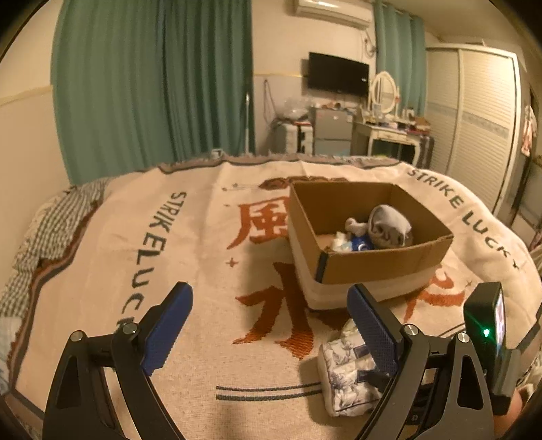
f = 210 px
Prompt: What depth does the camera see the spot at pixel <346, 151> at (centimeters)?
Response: It's 193.5 centimeters away.

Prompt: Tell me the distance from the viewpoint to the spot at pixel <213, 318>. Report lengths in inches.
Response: The camera is 9.1 inches from the spot at pixel <213, 318>.

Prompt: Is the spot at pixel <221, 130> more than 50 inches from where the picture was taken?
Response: Yes.

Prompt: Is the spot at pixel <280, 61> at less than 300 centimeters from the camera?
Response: Yes.

